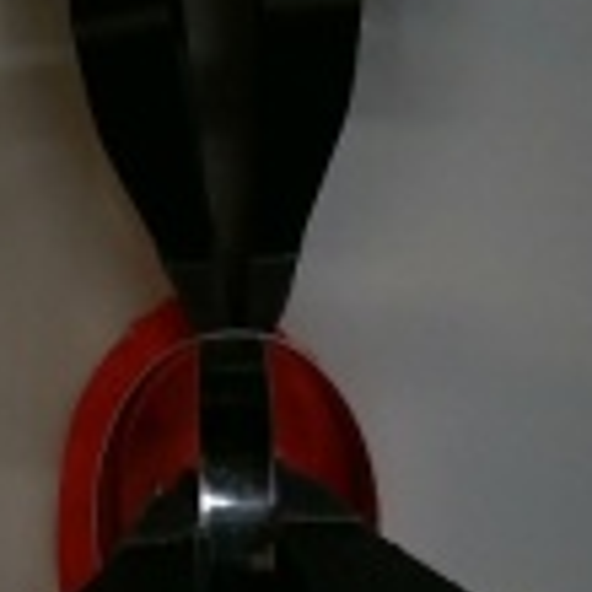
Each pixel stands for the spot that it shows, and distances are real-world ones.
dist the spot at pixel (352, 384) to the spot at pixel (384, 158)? From the spot at pixel (352, 384) to the spot at pixel (384, 158) it is 4.6 cm.
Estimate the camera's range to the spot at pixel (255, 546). The picture puts the spot at pixel (255, 546) at a depth of 10.5 cm.
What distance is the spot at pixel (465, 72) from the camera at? The spot at pixel (465, 72) has a depth from the camera of 23.5 cm.
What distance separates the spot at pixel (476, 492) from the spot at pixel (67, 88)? The distance of the spot at pixel (476, 492) from the spot at pixel (67, 88) is about 13.5 cm.
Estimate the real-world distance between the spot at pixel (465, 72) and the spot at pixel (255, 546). Straight-line distance, the spot at pixel (465, 72) to the spot at pixel (255, 546): 15.4 cm.
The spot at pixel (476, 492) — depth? From the viewpoint of this photo, the spot at pixel (476, 492) is 22.8 cm away.
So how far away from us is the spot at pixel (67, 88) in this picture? The scene depth at the spot at pixel (67, 88) is 22.3 cm.
